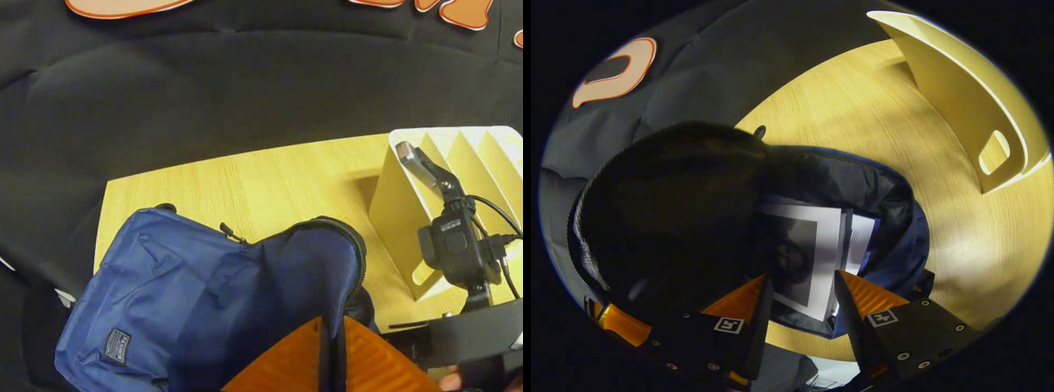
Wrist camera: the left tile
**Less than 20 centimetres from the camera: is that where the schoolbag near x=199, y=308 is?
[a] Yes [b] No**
b

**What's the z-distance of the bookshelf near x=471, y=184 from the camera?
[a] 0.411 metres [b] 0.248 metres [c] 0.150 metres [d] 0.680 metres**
a

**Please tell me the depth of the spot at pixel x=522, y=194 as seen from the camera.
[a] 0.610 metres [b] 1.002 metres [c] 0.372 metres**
c

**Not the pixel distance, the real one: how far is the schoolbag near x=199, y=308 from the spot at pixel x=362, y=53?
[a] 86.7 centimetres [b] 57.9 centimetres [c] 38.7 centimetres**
b

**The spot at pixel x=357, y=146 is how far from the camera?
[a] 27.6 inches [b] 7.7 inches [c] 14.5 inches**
a

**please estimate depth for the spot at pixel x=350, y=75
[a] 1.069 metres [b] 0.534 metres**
b

